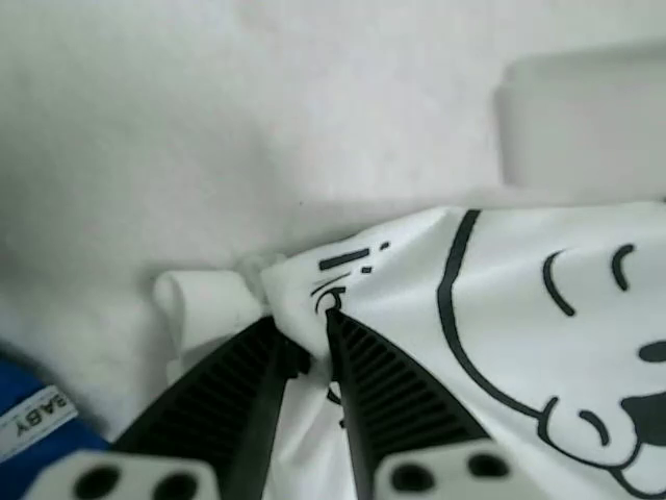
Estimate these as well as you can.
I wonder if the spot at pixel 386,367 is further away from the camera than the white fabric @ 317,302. nope
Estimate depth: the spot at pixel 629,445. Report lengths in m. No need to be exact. The spot at pixel 629,445 sits about 0.15m away.
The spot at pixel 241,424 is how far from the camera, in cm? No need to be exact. The depth is 9cm.
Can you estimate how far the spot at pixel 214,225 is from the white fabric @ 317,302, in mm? The distance is about 38mm.
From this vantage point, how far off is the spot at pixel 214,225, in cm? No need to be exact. About 14cm.
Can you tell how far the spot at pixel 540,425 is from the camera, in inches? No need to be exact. About 6in from the camera.
